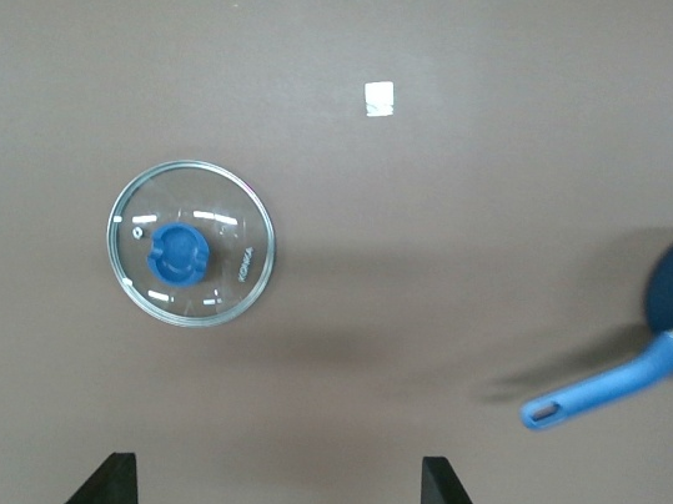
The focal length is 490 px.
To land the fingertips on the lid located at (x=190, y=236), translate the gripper 4.3 inches left, 3.1 inches up and 12.3 inches forward.
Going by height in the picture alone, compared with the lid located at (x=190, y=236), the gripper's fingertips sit lower.
